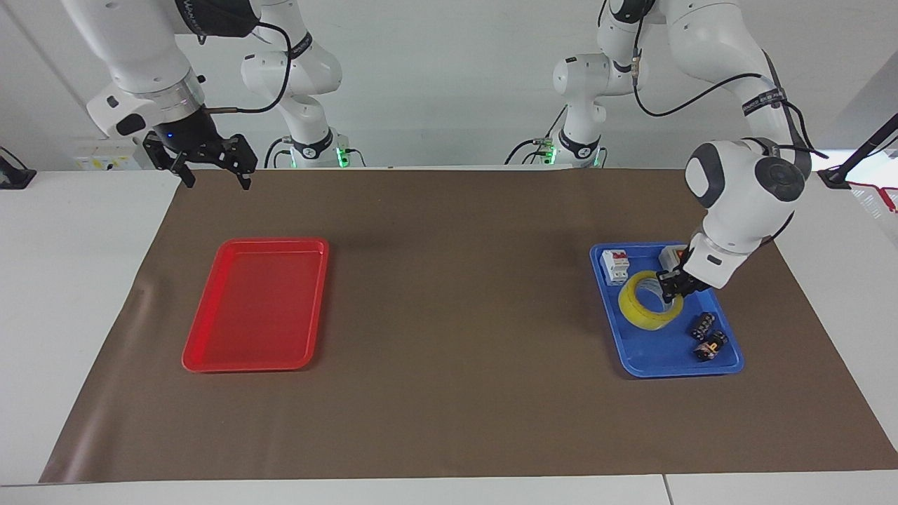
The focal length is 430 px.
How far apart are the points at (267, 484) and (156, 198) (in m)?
0.821
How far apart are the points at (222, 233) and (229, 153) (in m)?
0.491
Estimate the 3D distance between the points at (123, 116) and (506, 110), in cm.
154.2
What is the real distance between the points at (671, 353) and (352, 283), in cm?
72.7
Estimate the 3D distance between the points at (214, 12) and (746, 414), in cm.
112.1
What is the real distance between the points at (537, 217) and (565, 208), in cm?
8.7
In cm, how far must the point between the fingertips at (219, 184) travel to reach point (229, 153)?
7.5
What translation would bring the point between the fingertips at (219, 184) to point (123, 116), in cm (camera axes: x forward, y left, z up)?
-20.3, 0.7, 4.9
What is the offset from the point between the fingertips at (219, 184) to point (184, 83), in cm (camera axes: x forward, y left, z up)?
-18.2, -5.3, 9.6
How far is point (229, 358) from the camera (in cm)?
89.9
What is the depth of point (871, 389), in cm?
90.0
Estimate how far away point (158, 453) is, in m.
0.794
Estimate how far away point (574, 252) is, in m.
1.081
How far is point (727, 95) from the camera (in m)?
0.730
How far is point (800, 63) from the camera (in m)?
1.730
